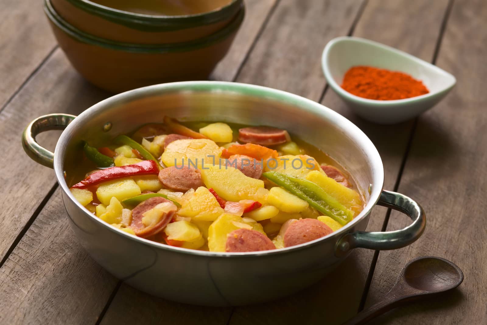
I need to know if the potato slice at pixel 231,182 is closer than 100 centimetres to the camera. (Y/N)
Y
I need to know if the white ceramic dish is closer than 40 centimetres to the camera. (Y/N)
N
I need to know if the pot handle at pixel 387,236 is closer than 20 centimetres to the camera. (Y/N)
N
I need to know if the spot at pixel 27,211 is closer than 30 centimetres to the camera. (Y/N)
N
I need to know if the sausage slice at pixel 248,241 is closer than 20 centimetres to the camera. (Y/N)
N
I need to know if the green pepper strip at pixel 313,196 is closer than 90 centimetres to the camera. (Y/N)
Y
